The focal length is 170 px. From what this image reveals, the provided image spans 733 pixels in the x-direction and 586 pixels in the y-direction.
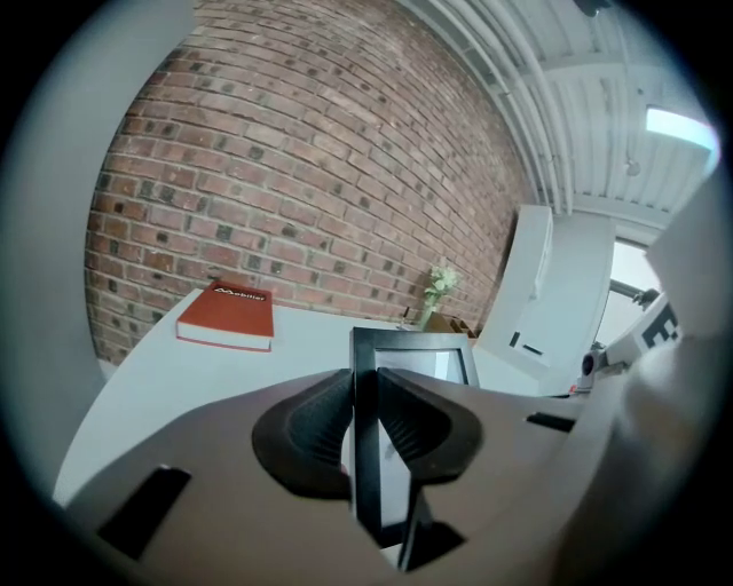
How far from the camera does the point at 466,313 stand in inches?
44.32

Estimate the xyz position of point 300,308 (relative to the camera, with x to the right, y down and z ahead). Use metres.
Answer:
(-0.205, 0.065, 0.541)

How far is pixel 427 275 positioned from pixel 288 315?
0.63 m

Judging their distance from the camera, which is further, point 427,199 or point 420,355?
point 427,199

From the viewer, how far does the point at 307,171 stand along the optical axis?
42.7 cm

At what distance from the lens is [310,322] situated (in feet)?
1.56

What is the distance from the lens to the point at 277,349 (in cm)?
29.8

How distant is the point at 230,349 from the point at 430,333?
30.3 cm

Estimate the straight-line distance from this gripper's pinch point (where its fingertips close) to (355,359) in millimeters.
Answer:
14

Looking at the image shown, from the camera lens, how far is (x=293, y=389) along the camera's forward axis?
7.0 centimetres

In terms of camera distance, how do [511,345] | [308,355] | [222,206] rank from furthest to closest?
[511,345] → [222,206] → [308,355]

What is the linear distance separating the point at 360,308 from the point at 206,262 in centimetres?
52.1

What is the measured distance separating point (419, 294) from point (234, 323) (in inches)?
28.91

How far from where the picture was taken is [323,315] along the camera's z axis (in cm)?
56.4

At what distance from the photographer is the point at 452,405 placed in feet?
0.18

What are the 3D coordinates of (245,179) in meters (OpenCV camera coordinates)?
(-0.310, -0.289, 0.357)

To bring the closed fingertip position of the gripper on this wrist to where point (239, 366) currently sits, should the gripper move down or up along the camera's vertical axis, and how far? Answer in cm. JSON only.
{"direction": "down", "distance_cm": 6.6}

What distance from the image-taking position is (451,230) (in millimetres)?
789

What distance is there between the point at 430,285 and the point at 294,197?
0.69 metres

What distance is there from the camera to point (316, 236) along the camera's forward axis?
0.50 meters

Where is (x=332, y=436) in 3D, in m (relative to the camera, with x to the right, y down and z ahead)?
(-0.016, 0.077, 0.073)

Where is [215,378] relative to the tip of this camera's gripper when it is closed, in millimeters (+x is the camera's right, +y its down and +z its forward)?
(-205, 67, 64)

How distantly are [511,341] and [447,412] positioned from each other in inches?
61.32

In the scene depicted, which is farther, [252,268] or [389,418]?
[252,268]

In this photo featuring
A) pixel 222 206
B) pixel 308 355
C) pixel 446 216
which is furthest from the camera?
pixel 446 216

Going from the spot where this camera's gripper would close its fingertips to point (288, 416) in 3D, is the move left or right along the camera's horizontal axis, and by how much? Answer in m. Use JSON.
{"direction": "left", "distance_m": 0.035}

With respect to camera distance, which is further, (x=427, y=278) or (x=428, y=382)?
(x=427, y=278)
